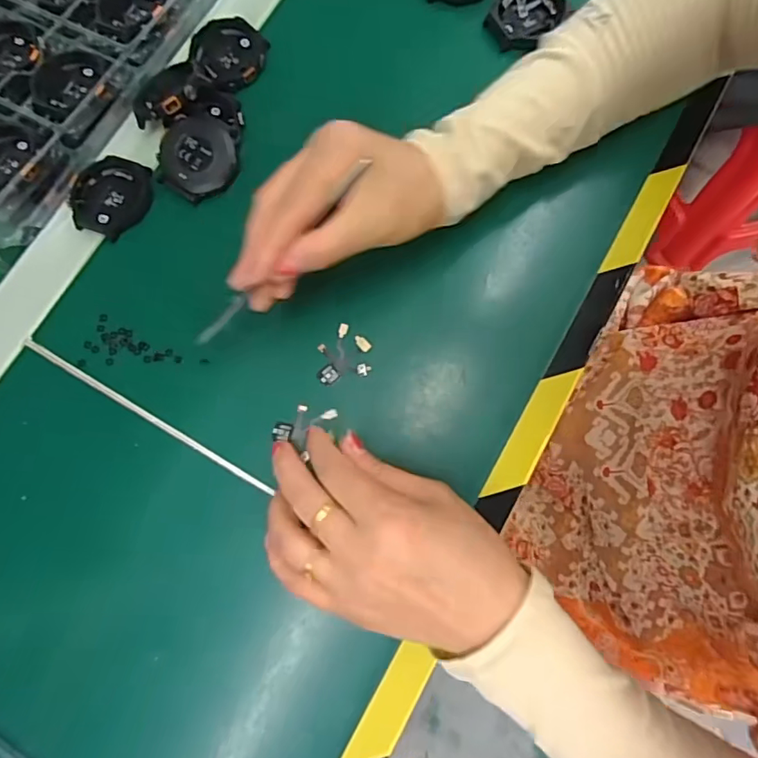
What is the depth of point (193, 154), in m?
0.320
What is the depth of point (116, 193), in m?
0.328
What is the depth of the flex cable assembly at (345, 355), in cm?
30.1
